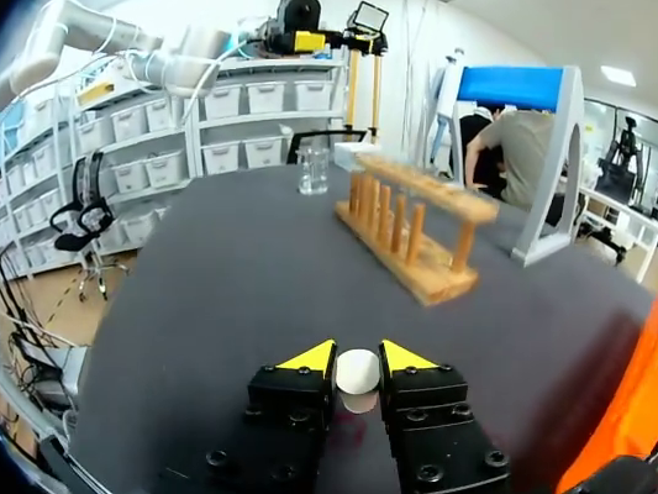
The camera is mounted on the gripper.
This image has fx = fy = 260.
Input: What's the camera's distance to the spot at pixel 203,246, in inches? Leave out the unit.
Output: 12.7
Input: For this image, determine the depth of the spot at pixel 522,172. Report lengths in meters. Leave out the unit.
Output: 0.994
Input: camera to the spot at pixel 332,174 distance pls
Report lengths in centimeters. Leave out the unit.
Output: 65.0
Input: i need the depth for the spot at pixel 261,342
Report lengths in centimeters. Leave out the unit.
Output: 18.3
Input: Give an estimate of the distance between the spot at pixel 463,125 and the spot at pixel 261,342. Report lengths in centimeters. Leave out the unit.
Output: 187.4
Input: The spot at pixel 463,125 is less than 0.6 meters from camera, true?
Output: No.
